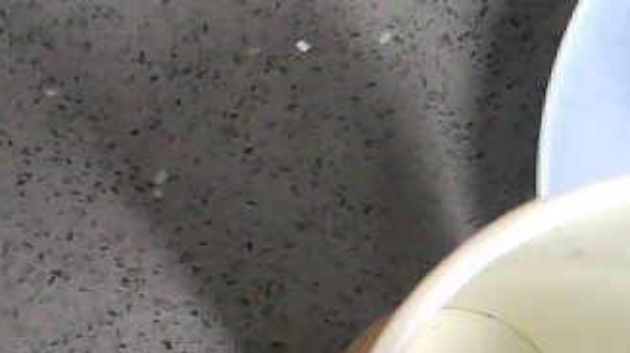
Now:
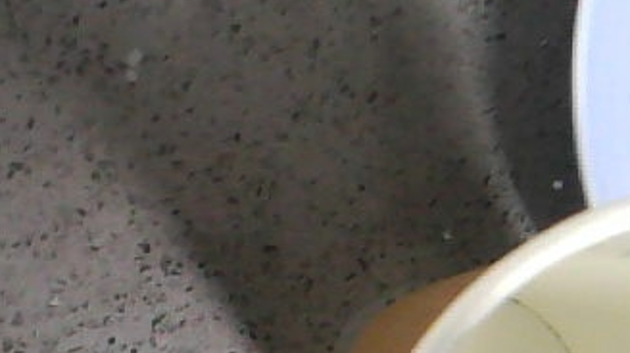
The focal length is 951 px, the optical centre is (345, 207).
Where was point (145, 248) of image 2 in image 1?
[167, 345]
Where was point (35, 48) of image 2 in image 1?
[76, 171]
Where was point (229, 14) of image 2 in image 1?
[243, 139]
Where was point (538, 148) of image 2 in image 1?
hidden
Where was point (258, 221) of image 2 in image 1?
[268, 320]
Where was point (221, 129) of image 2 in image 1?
[236, 239]
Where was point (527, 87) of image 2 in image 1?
[505, 199]
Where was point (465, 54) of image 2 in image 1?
[450, 171]
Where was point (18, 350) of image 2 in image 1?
out of view
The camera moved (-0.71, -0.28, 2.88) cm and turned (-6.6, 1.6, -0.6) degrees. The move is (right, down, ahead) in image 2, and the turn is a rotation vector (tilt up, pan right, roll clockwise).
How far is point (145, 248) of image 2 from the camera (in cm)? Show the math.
Match in image 1: (167, 345)
Lens distortion: small
Corrected for the turn = (167, 345) rotated by (6.6, -1.6, 0.6) degrees = (140, 233)
Disparity in y = 233 - 248 = -15 px
Pixels from centre = 233 - 207 = 26 px
Depth = (focal length * move down - pixels from centre * move ahead) / disparity = (951 * (-0.28) - 26 * 2.88) / (-15) = (-266.28 - 74.88) / (-15) = -341.16 / (-15) = 22.7 cm
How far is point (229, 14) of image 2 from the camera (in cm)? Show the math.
Match in image 1: (243, 139)
Lens distortion: small
Corrected for the turn = (243, 139) rotated by (6.6, -1.6, 0.6) degrees = (216, 26)
Disparity in x = 216 - 229 = -13 px
Pixels from centre = 216 - 345 = -129 px
Depth = (focal length * move right - pixels from centre * move ahead) / disparity = (951 * (-0.71) - (-129) * 2.88) / (-13) = (-675.21 - (-371.52)) / (-13) = -303.69 / (-13) = 23.4 cm
